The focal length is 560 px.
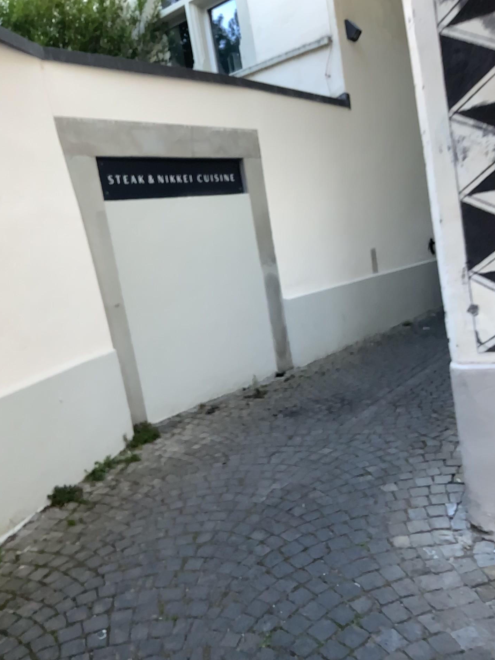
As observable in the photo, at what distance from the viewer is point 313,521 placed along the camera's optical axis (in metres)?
2.39

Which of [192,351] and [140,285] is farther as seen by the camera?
[192,351]

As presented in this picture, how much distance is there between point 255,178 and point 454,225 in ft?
10.5

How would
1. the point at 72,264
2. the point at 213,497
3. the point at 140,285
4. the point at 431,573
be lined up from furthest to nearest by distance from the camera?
the point at 140,285, the point at 72,264, the point at 213,497, the point at 431,573

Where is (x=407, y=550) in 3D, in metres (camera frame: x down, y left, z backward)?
(0.82, -0.60, -2.11)

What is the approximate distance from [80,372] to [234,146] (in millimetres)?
2437

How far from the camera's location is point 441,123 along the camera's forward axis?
1.86m

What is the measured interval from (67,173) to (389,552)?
110 inches

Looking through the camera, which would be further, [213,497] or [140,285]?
[140,285]

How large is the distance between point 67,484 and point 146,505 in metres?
0.56

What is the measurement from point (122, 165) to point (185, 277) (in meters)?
0.93

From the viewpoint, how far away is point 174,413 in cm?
416

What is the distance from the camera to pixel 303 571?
2069 millimetres

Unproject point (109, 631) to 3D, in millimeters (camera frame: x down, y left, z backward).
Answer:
(1010, 464, -1905)

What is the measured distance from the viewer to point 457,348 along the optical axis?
2.01 m

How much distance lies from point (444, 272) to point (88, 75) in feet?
9.19

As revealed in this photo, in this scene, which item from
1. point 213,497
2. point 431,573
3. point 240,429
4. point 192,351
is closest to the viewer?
point 431,573

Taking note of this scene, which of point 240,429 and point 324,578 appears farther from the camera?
point 240,429

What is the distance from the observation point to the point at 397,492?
2524 mm

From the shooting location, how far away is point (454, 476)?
2.57m

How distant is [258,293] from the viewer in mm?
4910

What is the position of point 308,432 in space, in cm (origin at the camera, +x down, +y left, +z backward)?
(63, -37, -349)

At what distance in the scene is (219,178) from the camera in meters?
4.64
